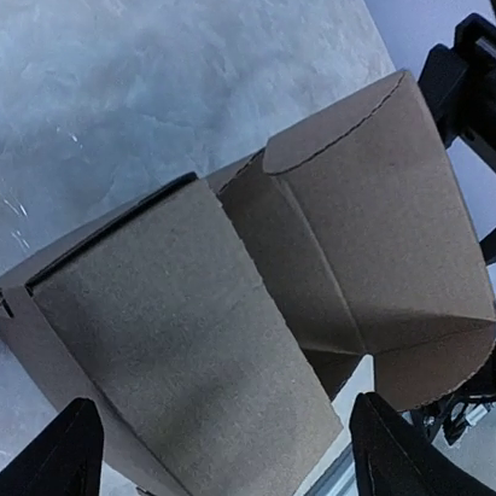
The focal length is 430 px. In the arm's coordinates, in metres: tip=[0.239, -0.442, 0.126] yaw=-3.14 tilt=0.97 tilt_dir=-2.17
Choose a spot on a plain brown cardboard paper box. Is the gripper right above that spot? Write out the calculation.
Plain brown cardboard paper box: pixel (348, 213)
Going straight down, the gripper lands at: (192, 410)
Error right in the picture ≈ 0.062 m
Error up in the picture ≈ 0.063 m
Picture right, in the arm's axes = (cos(yaw), sin(yaw)) = (cos(-3.14), sin(-3.14)) = (-1.000, -0.002)
Picture up, in the arm's axes = (-sin(yaw), cos(yaw)) = (0.002, -1.000)
Move = error right · picture right + error up · picture up = 0.062 · (-1.000, -0.002) + 0.063 · (0.002, -1.000) = (-0.062, -0.063) m
Goal = tip + move = (0.239, -0.442) + (-0.062, -0.063) = (0.177, -0.505) m
Distance to move = √((-0.062)² + (-0.063)²) = 0.088 m
Lined up (within 0.02 m)? 0.088 ≥ 0.02, so no
